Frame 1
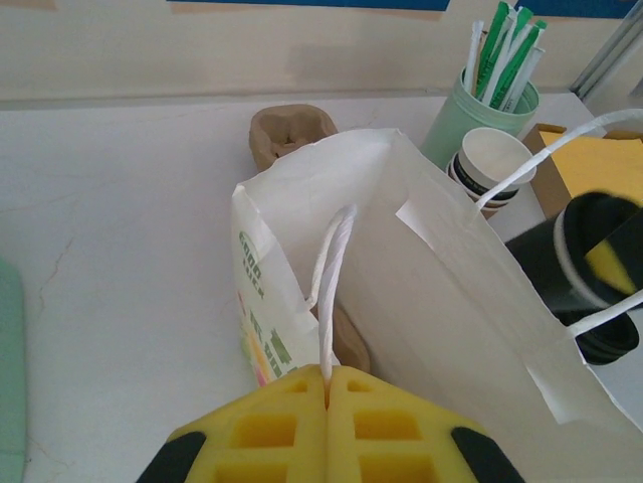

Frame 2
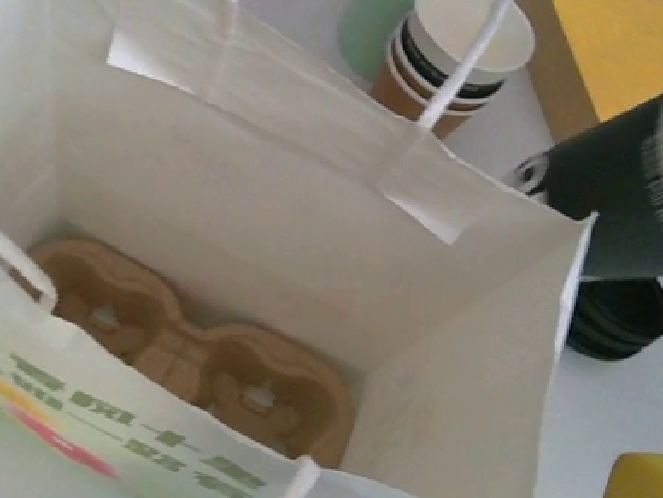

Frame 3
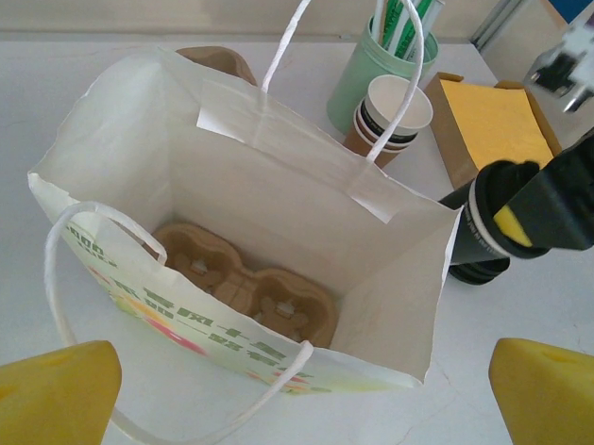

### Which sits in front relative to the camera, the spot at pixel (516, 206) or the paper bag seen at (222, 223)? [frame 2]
the spot at pixel (516, 206)

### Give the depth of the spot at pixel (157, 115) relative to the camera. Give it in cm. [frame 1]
approximately 57.2 centimeters

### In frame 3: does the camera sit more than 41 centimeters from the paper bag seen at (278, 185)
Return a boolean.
false

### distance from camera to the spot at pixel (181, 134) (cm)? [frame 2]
approximately 28.2 centimeters

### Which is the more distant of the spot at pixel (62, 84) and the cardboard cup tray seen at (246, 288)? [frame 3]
the spot at pixel (62, 84)

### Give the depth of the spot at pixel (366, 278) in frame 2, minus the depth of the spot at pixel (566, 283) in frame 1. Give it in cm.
5.1 centimeters

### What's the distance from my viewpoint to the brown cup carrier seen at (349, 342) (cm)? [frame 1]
approximately 40.0 centimeters

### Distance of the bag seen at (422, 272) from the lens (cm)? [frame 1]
approximately 27.8 centimeters

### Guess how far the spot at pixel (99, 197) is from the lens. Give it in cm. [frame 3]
approximately 24.1 centimeters

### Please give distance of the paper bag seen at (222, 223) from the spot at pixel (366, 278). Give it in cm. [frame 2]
approximately 7.5 centimeters

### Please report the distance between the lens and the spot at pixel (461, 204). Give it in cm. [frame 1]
approximately 23.2 centimeters

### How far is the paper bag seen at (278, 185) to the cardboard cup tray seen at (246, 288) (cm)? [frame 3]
approximately 14.4 centimeters

